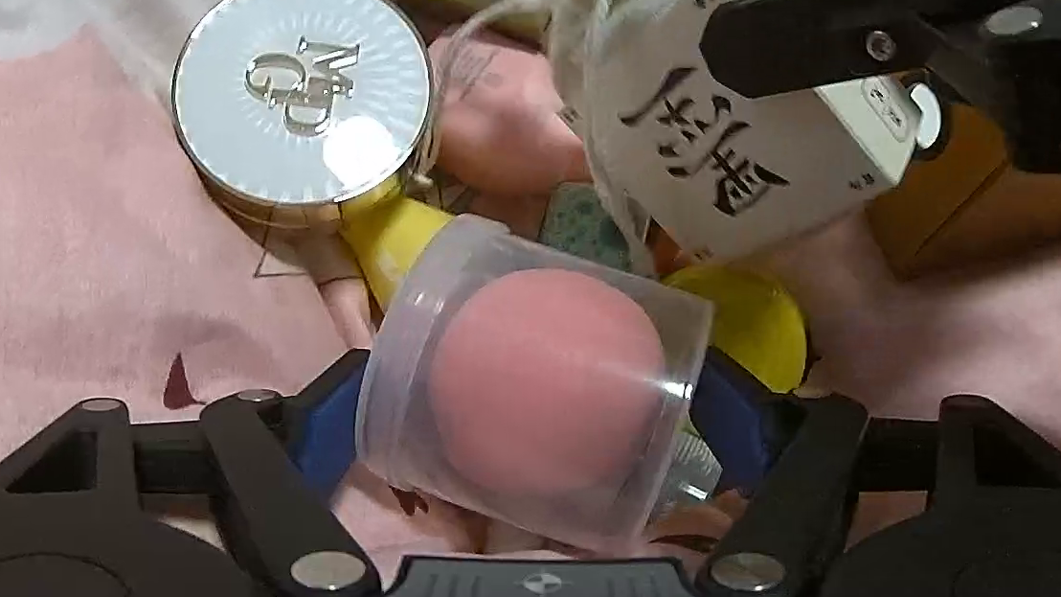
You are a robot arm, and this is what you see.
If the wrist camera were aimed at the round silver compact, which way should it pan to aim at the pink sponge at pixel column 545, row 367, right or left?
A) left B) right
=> B)
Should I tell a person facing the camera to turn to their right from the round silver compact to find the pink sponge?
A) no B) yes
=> A)
